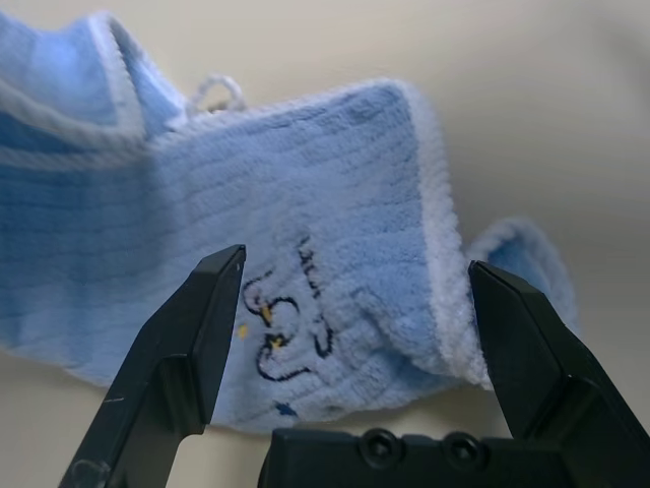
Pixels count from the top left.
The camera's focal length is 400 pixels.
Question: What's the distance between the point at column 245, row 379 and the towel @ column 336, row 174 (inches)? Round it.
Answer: 3 inches

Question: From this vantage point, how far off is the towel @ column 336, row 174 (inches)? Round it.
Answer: 6 inches

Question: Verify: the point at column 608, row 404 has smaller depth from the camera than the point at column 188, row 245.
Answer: yep

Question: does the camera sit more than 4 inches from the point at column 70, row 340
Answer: yep

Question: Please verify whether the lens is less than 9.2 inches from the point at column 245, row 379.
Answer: yep

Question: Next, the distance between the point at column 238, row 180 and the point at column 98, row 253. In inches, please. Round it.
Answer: 3 inches

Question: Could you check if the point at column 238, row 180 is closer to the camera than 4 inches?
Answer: nope

